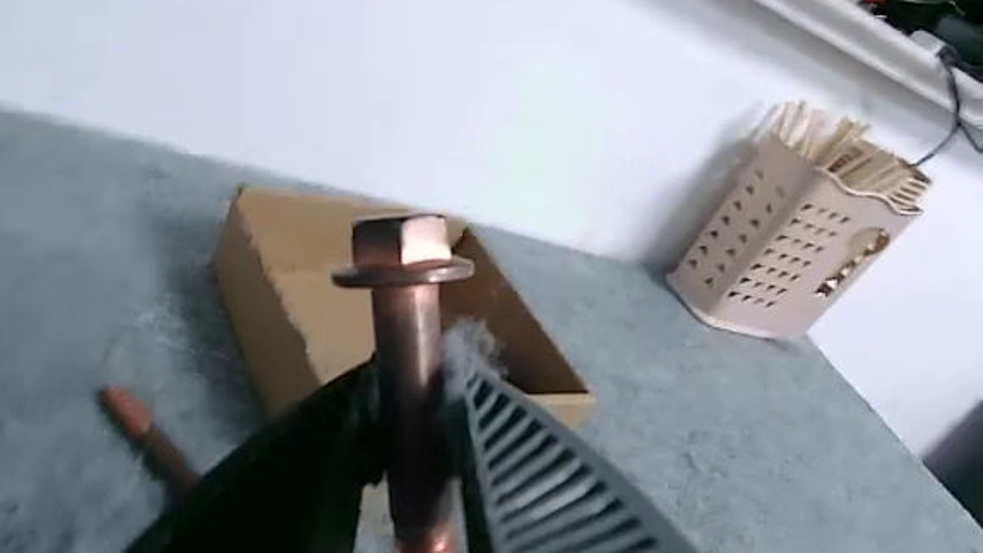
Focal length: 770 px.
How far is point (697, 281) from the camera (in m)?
0.695
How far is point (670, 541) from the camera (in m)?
0.087
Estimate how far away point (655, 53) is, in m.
0.586
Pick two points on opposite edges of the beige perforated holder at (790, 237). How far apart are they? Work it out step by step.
Real span ≈ 14.0 cm
Edges: (722, 204), (843, 288)
Apparent span = sqrt((843 - 722)^2 + (288 - 204)^2) = 147 px
